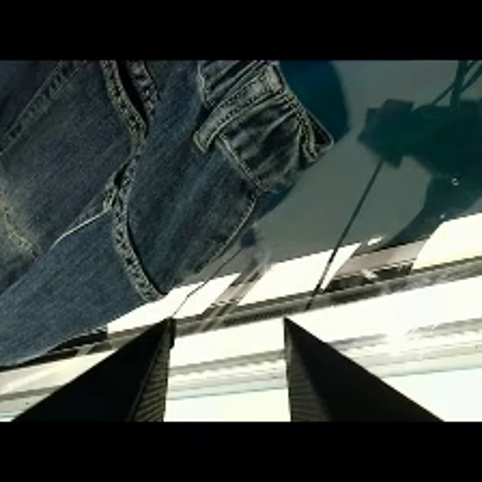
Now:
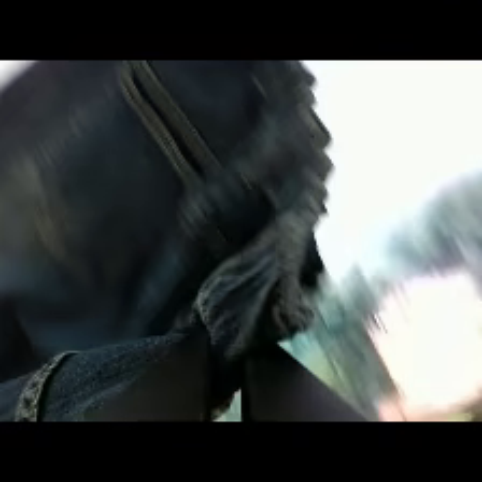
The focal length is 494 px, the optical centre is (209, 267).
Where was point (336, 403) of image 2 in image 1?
on the gripper
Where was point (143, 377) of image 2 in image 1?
on the gripper
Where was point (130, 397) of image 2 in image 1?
on the gripper
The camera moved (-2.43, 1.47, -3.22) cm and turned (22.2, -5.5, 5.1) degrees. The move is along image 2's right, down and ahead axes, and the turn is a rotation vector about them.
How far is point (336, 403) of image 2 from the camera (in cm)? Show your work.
Same point in image 1: it moves with the camera, so can't triangulate
Depth by eye ~ 10.0 cm
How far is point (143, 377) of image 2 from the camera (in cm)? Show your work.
Same point in image 1: it moves with the camera, so can't triangulate
Depth by eye ~ 11.1 cm
